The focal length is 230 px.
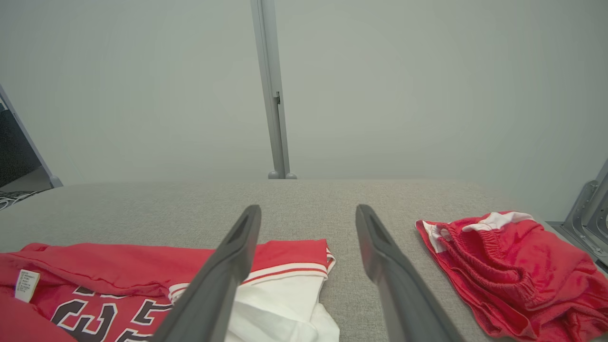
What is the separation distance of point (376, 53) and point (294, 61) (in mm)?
219

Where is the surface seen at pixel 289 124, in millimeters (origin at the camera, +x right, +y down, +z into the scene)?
(-40, -202, 732)

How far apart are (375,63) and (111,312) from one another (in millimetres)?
713

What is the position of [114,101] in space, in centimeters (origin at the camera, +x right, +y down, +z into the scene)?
(-63.4, -29.5, 77.4)

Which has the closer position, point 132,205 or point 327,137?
point 132,205

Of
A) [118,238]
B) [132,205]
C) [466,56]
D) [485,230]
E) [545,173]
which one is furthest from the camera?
[545,173]

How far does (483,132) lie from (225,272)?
0.823 m

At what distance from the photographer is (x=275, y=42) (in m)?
0.631

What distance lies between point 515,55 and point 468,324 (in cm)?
69.6

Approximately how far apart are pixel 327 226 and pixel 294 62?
1.691ft

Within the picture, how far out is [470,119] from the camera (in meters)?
0.649

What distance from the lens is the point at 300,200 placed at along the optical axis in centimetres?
40.1

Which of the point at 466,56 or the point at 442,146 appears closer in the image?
the point at 466,56

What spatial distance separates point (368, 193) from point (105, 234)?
1.397ft

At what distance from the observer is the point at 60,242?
13.11 inches

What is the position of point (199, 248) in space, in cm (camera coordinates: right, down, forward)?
(-13.4, 7.6, 30.3)

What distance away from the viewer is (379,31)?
1.914 ft

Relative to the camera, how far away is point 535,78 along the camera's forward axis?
0.576m

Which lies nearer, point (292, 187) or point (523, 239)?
point (523, 239)

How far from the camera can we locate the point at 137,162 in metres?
0.881

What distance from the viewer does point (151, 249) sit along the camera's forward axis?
281mm

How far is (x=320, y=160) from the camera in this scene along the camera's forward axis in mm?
776

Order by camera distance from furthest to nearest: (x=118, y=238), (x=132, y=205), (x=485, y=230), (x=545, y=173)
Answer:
(x=545, y=173)
(x=132, y=205)
(x=118, y=238)
(x=485, y=230)
